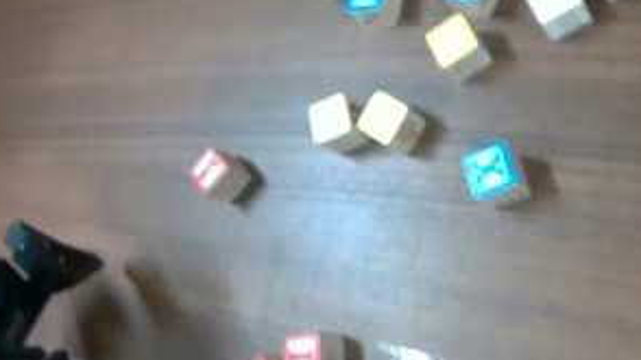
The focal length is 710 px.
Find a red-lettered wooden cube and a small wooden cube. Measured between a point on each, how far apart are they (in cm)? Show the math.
Red-lettered wooden cube: at (317, 350), depth: about 45.8 cm
Small wooden cube: at (389, 121), depth: about 48.4 cm
Gap in the image plane: about 15.6 cm
Depth gap = 48.4 - 45.8 = 2.6 cm
Straight-line distance = sqrt(gap in the image plane^2 + depth gap^2) = sqrt(15.6^2 + 2.6^2) = 15.8 cm
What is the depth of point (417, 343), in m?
0.461
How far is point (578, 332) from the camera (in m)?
0.418
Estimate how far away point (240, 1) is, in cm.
62.5
